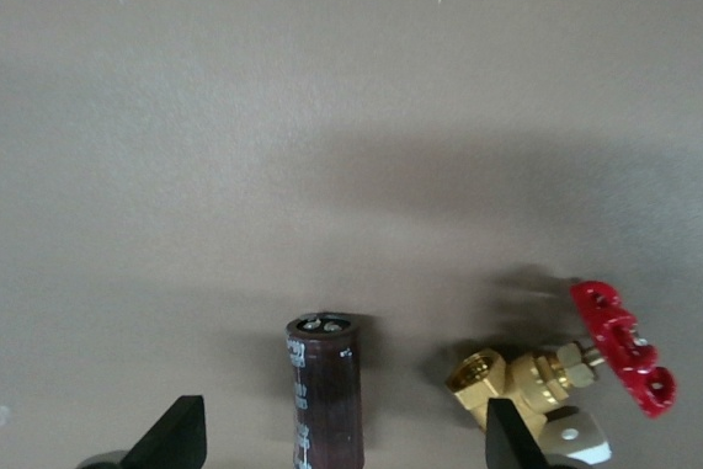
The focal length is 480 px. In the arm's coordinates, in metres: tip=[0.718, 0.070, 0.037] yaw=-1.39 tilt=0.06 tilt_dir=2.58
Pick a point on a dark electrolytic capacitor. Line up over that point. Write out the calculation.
Dark electrolytic capacitor: pixel (320, 339)
Where the gripper would land: (350, 399)
Error right in the image ≈ -0.011 m
Error up in the image ≈ 0.024 m
Image right, in the arm's axes = (cos(yaw), sin(yaw)) = (cos(-1.39), sin(-1.39)) = (0.180, -0.984)
Image up, in the arm's axes = (-sin(yaw), cos(yaw)) = (0.984, 0.180)
Move = error right * image right + error up * image up = -0.011 * (0.180, -0.984) + 0.024 * (0.984, 0.180) = (0.022, 0.015) m
Goal = tip + move = (0.718, 0.070) + (0.022, 0.015) = (0.740, 0.085) m
Distance to move = sqrt(0.022^2 + 0.015^2) = 0.027 m
Lined up already (within 0.02 m)? 0.027 >= 0.02, so no
